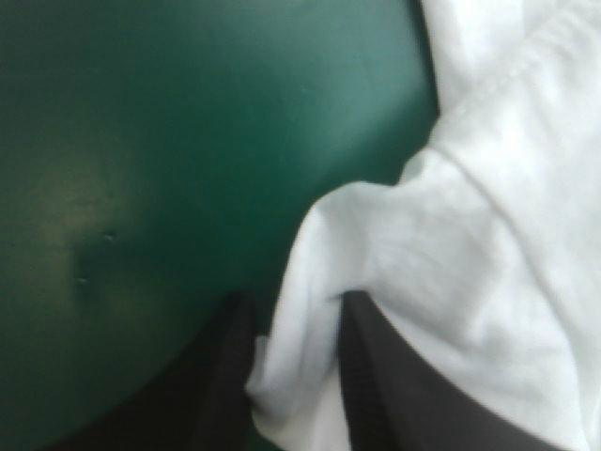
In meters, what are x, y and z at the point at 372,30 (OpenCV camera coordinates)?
(0.016, -0.037, 0.101)

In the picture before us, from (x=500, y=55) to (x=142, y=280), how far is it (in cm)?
10.0

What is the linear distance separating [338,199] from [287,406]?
5.6 centimetres

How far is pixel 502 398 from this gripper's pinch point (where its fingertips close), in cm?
5.9

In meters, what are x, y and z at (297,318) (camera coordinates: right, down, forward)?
(0.000, 0.029, 0.116)

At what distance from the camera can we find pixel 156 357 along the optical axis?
11.6 centimetres

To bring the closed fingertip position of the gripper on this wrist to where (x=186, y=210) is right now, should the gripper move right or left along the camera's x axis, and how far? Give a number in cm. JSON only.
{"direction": "left", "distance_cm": 2.7}

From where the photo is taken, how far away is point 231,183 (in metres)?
0.11

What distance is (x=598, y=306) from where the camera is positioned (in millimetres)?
120

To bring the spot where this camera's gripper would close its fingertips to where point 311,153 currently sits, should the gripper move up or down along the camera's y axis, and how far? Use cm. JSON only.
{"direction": "up", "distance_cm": 4.3}

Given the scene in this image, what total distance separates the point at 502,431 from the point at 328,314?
62mm

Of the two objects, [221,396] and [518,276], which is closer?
[221,396]

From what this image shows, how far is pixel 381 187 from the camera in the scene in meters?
0.12

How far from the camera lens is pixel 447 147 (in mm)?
113

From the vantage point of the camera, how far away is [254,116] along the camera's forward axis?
103 mm

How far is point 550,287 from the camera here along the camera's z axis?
0.403ft

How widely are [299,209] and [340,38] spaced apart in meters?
0.04

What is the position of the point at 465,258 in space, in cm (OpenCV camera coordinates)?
(4.3, 1.5, 12.0)

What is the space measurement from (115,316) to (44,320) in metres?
0.02

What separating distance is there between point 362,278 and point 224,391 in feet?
0.17

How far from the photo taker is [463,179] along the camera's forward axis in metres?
0.12

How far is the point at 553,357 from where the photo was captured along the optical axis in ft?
0.41

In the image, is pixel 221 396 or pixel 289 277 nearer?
pixel 221 396

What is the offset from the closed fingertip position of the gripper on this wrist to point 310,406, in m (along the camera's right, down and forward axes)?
(0.002, 0.023, 0.006)
